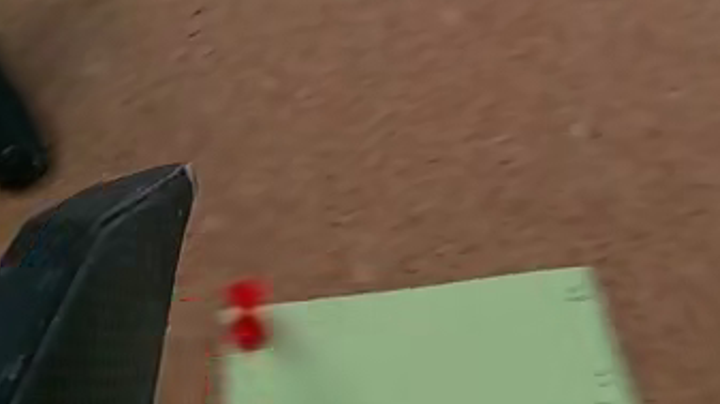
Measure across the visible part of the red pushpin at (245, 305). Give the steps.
Real size ≈ 1.3 cm
Opposite edges: (244, 280), (248, 348)
Size in the image = √((248 - 244)² + (348 - 280)²) = 68 px
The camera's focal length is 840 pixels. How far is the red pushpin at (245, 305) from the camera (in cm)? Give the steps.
Distance from the camera = focal length × real size / size in the image = 840 × 1.3 / 68 = 16.1 cm
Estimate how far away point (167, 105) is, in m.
0.21
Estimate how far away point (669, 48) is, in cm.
21.1
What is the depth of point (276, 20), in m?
0.23
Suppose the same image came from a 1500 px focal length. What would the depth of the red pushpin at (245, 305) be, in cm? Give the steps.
Distance from the camera = focal length × real size / size in the image = 1500 × 1.3 / 68 = 28.7 cm
